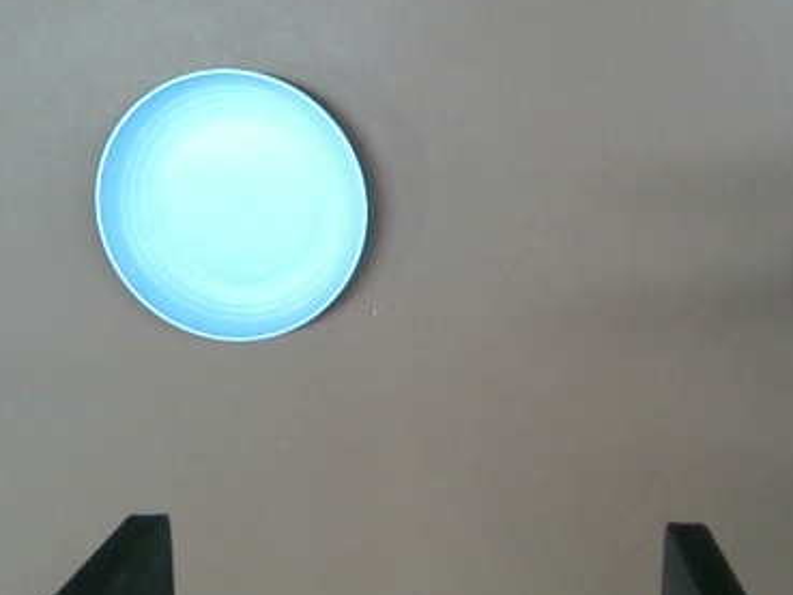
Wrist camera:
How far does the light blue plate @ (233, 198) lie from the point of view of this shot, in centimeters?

62.0 cm

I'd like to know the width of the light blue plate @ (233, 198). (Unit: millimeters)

197 mm

